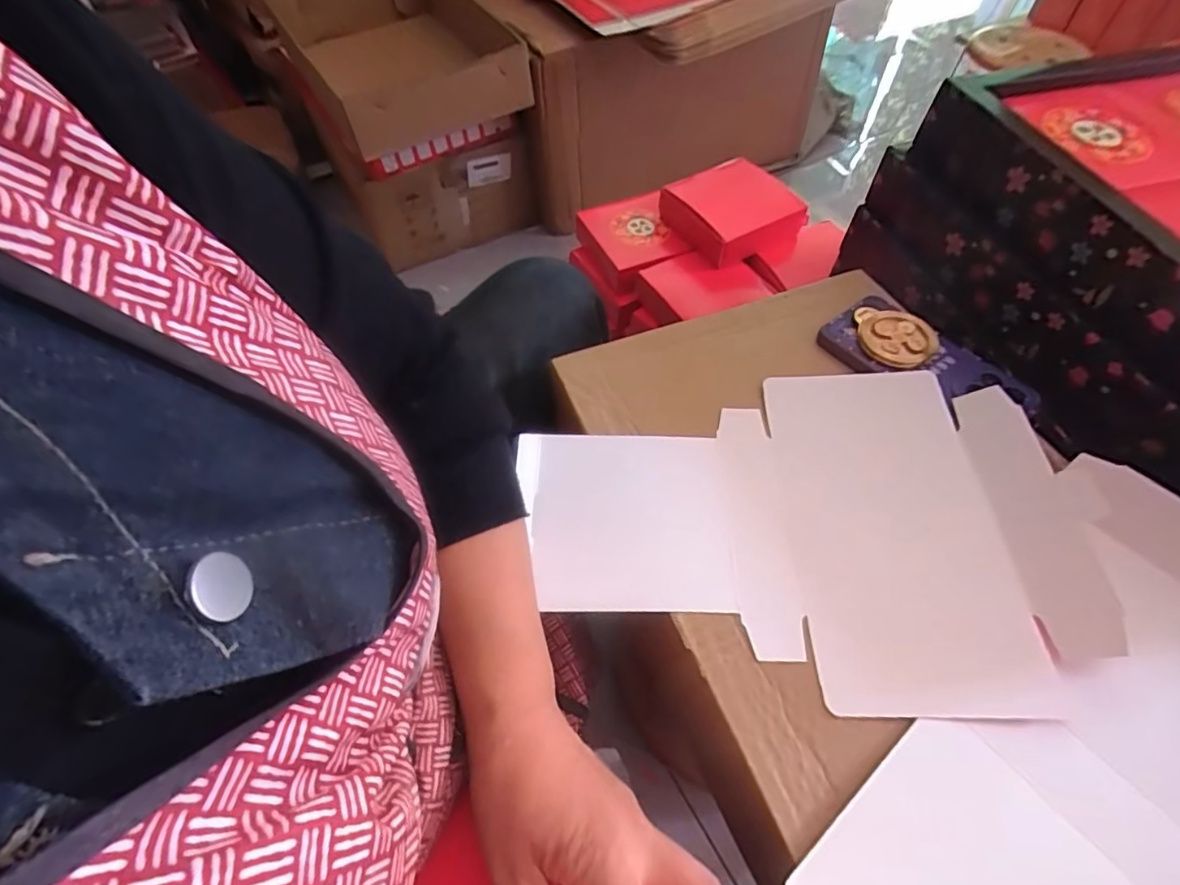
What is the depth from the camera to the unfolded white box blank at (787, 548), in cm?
36.1
